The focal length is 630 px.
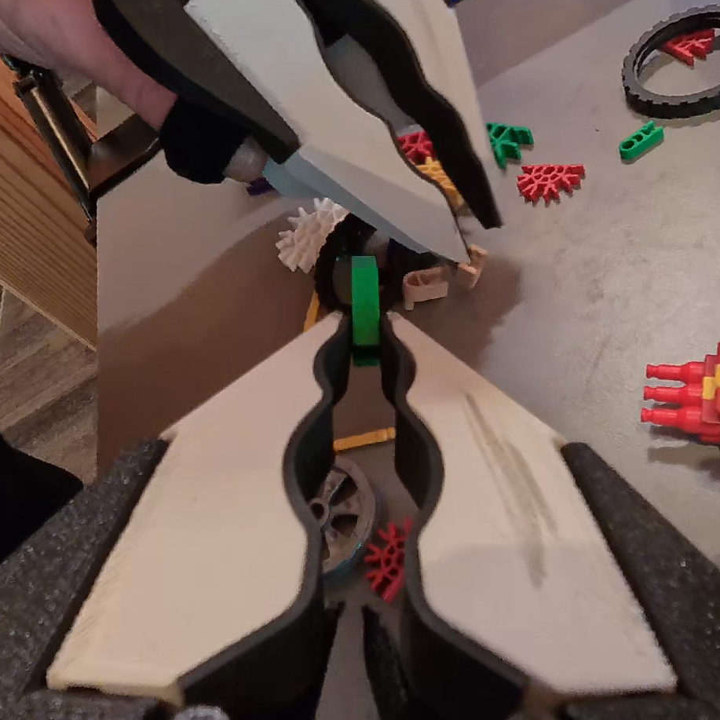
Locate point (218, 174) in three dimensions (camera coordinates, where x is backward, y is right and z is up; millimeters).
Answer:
(-196, -43, 56)

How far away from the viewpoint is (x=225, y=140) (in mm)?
181

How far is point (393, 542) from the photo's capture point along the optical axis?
0.571ft

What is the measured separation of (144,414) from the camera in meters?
0.261

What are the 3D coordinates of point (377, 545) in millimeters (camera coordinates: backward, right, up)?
(-180, 5, -54)

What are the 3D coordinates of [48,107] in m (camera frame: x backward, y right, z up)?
(-0.457, -0.220, 0.177)

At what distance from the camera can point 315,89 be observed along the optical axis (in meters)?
0.167

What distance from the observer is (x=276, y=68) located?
0.162 m

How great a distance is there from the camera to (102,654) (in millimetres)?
65

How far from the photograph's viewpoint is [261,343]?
252mm

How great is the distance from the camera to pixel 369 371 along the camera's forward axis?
8.55 inches

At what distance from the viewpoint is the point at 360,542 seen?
177 mm
